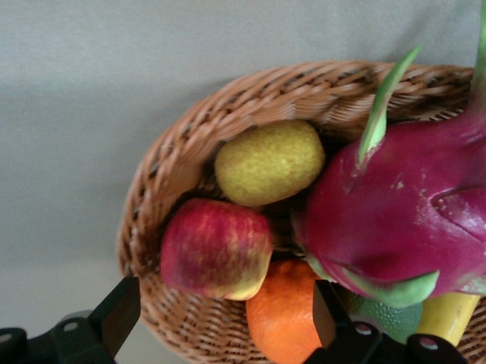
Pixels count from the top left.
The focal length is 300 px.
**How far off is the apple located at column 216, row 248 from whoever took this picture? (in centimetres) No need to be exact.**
About 17 cm from the camera.

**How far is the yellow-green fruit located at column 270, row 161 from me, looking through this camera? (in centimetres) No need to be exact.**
It's 16 cm away.

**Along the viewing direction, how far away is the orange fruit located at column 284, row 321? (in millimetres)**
It's roughly 195 mm from the lens.

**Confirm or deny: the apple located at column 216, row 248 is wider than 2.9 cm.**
Yes.

